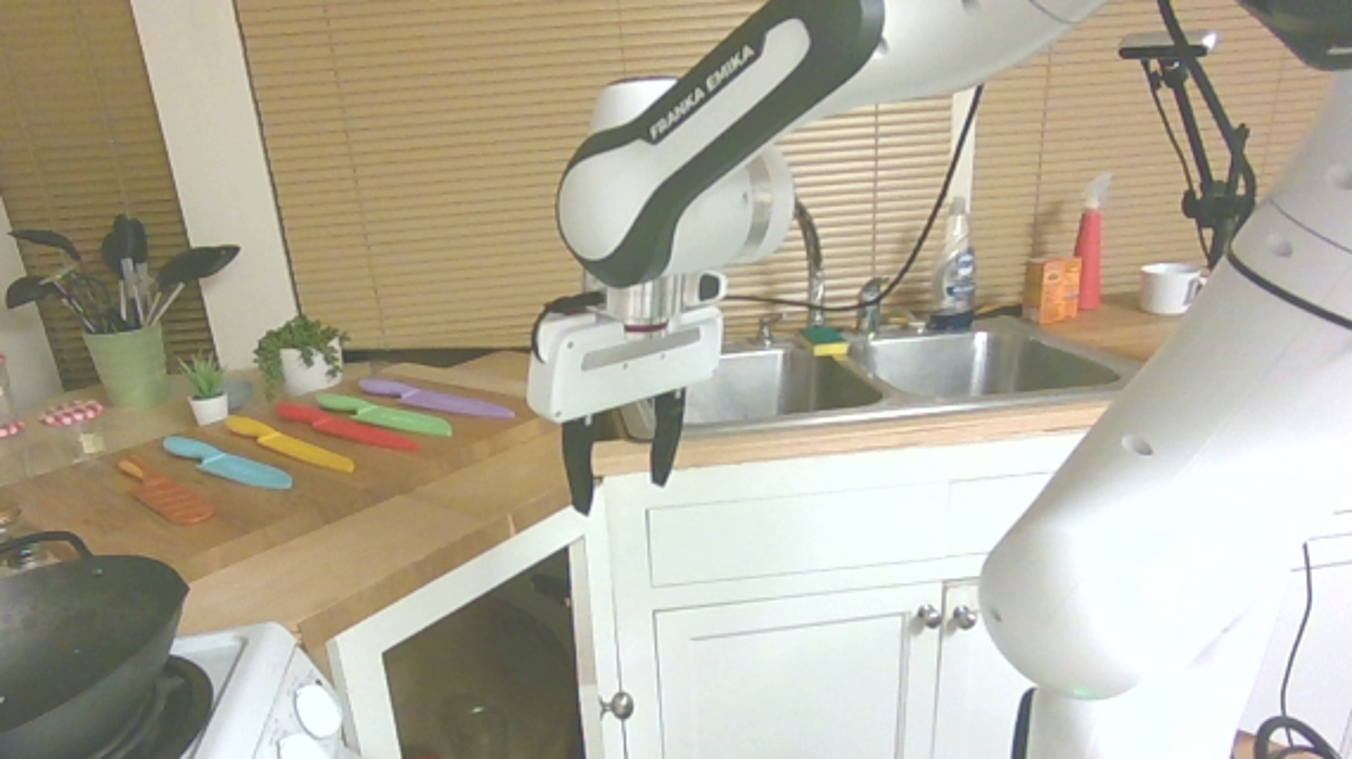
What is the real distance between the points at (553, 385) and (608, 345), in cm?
6.2
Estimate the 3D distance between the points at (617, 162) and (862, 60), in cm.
16.4
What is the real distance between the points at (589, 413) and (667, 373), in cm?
8.6
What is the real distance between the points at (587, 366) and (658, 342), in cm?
8.1
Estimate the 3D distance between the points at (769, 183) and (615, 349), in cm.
19.0
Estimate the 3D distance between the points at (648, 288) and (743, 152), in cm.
21.1
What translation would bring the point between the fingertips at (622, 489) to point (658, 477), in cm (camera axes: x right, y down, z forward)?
3.4, -1.1, 1.9
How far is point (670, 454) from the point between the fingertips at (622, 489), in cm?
5.6
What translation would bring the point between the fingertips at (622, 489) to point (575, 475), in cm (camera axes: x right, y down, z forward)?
-4.2, -1.3, -3.8
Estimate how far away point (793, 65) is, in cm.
50.6
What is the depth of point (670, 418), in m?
0.860
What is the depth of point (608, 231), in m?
0.606
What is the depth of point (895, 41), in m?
0.489
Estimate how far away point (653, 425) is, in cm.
87.3
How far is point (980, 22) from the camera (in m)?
0.477
